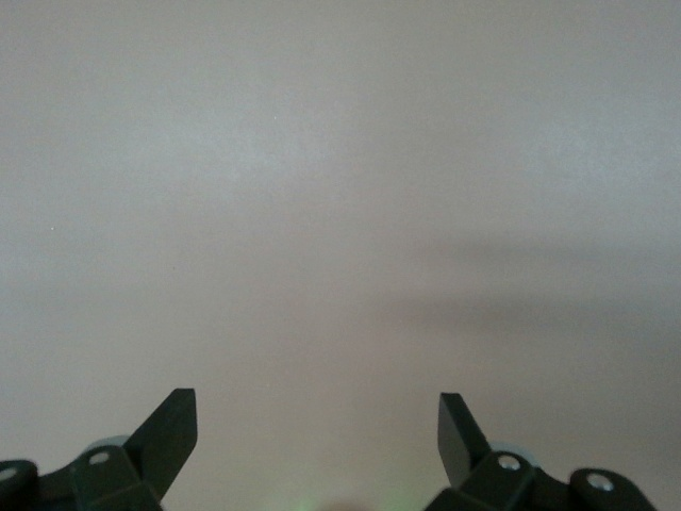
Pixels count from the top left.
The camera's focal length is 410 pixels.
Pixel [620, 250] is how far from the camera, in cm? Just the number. 59.1
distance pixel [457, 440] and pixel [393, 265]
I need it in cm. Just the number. 49.0
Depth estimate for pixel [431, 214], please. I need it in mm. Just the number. 598
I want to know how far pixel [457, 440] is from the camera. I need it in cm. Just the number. 12.7
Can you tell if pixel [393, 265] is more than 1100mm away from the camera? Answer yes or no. no
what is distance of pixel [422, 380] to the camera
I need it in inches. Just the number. 25.2
